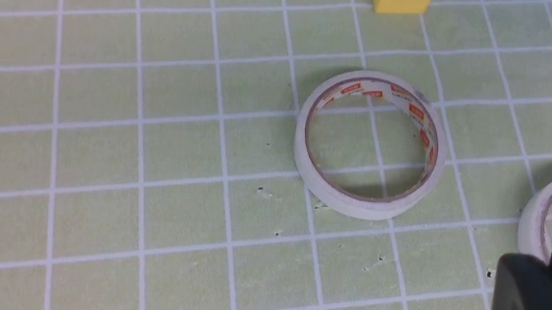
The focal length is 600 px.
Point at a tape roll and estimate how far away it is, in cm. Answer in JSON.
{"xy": [358, 82], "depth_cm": 42.1}
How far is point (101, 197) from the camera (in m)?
0.374
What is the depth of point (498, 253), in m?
0.397
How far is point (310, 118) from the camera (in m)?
0.400
